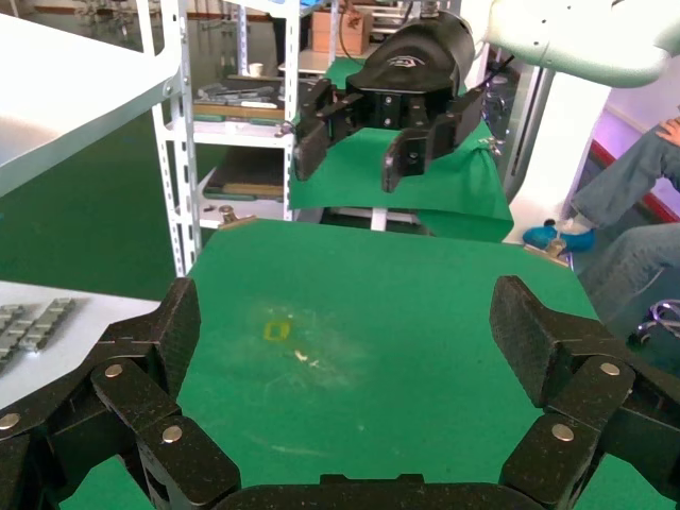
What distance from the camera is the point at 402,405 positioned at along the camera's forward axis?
20.10 inches

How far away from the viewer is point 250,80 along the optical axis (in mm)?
1858

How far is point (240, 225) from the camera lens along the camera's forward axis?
31.25 inches

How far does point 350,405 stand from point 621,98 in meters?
3.785

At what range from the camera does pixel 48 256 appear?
1.894m

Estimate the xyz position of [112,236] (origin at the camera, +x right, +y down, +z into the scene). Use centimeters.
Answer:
(-105.0, -8.6, 205.9)

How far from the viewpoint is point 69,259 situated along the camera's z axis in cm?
188.9

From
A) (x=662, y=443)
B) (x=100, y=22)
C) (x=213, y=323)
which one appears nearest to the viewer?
(x=662, y=443)

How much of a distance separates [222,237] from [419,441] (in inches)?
17.76

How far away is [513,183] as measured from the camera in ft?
6.146

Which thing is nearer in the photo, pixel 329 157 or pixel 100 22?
pixel 329 157

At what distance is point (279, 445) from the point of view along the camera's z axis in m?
0.451

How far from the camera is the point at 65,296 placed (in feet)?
2.462

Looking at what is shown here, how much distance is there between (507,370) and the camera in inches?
22.60

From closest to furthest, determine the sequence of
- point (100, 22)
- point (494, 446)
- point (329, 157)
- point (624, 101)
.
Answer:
point (494, 446)
point (329, 157)
point (624, 101)
point (100, 22)

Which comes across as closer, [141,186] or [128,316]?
[128,316]

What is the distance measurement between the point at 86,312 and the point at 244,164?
1.288m

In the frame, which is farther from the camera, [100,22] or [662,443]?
[100,22]

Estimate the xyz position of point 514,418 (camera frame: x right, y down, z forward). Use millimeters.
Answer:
(190, 179, 515)

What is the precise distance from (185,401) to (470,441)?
0.990 ft

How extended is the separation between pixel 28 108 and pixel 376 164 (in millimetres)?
1030

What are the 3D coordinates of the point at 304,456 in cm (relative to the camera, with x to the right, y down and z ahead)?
(-3.5, 19.6, 44.5)

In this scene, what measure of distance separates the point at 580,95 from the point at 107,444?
1.954 meters
